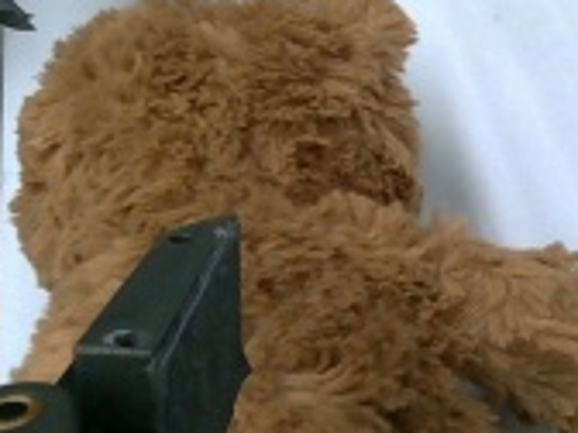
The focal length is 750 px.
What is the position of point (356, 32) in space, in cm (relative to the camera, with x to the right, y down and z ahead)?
(2.2, -5.8, 23.6)

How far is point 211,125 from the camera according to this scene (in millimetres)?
204

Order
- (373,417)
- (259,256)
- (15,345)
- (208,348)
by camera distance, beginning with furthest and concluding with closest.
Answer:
(15,345) > (259,256) > (373,417) > (208,348)

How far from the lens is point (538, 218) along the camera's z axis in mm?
294

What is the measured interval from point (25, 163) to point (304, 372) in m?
0.12

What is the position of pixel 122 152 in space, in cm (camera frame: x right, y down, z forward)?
(-4.4, -1.7, 20.4)

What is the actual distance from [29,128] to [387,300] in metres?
0.12

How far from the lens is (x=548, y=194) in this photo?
0.30 metres

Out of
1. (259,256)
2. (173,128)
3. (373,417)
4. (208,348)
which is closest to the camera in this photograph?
(208,348)

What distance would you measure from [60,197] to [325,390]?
0.335ft

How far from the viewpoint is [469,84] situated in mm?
339

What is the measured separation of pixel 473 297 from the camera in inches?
7.32

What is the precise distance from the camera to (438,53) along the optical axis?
0.35 m

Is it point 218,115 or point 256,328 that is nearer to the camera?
point 256,328

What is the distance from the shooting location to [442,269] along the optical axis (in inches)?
7.37

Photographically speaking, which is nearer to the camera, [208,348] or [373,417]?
[208,348]

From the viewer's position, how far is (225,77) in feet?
0.69

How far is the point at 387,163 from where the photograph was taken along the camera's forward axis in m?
0.22

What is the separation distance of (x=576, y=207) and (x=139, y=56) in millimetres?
180

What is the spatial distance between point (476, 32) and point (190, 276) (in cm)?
30.2

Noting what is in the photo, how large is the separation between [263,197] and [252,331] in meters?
0.04

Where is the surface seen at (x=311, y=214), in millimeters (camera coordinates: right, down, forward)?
(6, 0, 194)
